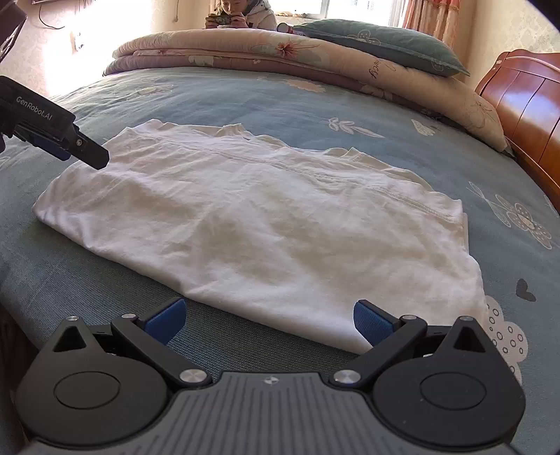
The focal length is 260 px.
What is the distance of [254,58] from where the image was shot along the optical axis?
835 millimetres

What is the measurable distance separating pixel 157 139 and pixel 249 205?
0.218 metres

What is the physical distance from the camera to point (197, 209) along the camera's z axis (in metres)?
0.232

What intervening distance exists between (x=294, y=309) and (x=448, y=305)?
0.391 feet

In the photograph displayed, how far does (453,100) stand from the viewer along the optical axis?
657 millimetres

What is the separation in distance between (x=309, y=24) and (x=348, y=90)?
0.386m

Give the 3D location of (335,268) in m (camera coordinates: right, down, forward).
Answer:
(0.044, 0.019, 0.175)

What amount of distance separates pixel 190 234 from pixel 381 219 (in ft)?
0.527

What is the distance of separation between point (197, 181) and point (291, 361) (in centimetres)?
20.3

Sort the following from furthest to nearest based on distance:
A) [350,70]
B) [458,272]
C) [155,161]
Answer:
[350,70] > [155,161] > [458,272]

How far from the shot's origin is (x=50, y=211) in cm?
21.0

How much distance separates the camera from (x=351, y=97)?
688mm

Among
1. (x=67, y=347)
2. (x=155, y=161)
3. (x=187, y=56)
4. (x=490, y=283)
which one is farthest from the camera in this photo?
(x=187, y=56)

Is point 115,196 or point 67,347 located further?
point 115,196

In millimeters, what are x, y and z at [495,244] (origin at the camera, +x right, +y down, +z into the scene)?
(290, 4, 245)

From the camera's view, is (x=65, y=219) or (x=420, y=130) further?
(x=420, y=130)

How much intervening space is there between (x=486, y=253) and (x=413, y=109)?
76.0cm

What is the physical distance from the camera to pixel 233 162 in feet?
0.989

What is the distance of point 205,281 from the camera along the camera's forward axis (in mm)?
174

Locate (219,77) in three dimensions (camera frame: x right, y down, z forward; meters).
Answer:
(-0.165, -0.520, 0.702)

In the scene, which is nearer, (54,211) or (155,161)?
(54,211)

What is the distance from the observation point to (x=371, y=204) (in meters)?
0.223

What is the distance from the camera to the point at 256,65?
848 mm
